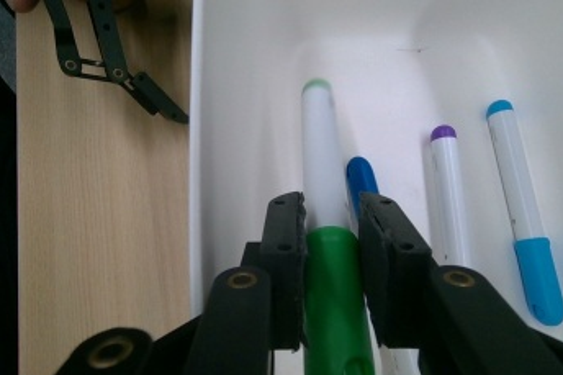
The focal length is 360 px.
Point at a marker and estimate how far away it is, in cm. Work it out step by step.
Position in the image: (534, 249)
Endpoints: (499, 102), (550, 324)
Size in pixels = sqrt((550 - 499)^2 + (324 - 102)^2) = 228 px
True size: about 13.2 cm
Distance from the camera = focal length * true size / size in pixels = 360 * 13.2 / 228 = 20.8 cm
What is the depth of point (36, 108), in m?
0.238
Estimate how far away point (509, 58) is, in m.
0.230
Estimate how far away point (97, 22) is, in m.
0.186
